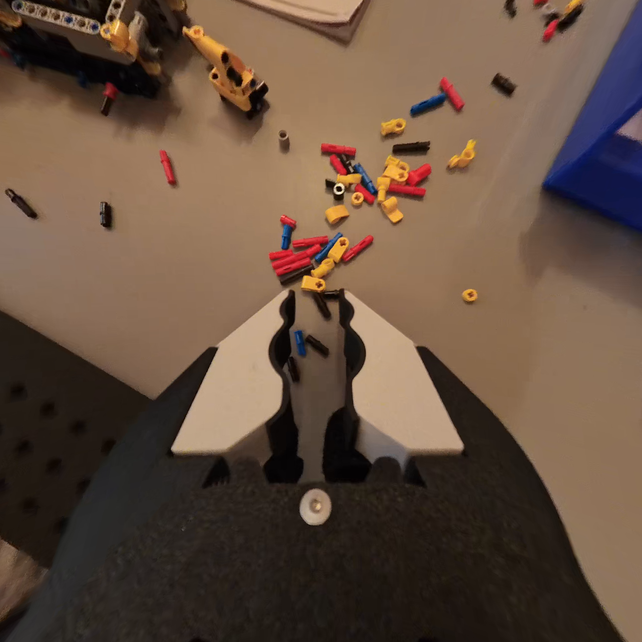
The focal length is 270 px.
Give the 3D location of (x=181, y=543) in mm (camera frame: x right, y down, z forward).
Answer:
(-23, 37, 45)

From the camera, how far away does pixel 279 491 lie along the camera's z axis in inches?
2.04

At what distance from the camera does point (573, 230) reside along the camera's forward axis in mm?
173

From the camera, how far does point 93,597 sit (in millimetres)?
40

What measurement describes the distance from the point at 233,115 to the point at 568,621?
0.260m

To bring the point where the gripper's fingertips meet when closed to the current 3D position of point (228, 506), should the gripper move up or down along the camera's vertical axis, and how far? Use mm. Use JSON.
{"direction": "down", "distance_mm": 49}

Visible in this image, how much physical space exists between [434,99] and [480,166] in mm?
54

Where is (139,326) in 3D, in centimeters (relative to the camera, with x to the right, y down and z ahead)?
(-12.0, 0.3, 17.8)

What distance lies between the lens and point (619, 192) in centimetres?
13.8

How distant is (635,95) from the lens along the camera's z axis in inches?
4.32

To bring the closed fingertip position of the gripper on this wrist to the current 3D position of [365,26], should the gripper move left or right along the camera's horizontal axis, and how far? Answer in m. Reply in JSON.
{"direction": "right", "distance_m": 0.032}

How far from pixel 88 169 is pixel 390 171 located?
209mm

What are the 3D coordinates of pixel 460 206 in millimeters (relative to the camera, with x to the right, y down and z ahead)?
(92, -75, 178)

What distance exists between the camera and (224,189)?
7.29 inches

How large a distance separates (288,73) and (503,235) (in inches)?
7.34

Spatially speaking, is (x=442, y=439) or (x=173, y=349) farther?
(x=173, y=349)

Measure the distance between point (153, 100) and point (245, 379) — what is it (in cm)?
22.9

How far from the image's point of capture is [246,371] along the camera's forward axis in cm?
8.5

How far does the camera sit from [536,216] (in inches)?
6.90

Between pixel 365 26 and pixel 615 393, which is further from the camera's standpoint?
pixel 365 26

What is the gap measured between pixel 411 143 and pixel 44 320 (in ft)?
0.890

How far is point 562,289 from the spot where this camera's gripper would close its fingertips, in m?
0.155

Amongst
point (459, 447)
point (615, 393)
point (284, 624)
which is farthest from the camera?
point (615, 393)

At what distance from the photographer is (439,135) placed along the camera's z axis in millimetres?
183

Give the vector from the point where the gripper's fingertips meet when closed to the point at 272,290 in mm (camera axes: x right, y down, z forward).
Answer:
(-32, -5, 26)

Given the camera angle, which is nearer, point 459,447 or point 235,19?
point 459,447

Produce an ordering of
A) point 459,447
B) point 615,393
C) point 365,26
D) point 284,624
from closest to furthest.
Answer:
1. point 284,624
2. point 459,447
3. point 615,393
4. point 365,26
